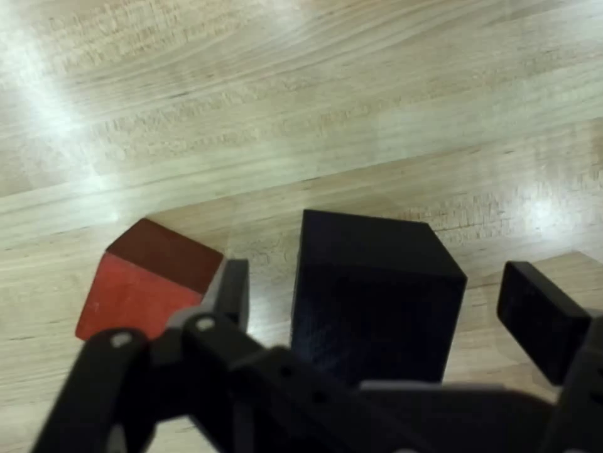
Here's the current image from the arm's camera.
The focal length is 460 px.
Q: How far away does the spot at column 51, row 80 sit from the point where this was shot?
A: 0.231 m
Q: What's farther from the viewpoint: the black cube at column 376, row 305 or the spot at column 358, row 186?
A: the spot at column 358, row 186
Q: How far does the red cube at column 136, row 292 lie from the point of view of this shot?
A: 0.213 m
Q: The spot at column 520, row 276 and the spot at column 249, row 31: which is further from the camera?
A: the spot at column 249, row 31
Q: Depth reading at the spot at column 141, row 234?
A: 0.236 m
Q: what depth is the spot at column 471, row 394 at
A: 0.094 m
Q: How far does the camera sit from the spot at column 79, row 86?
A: 0.232 m
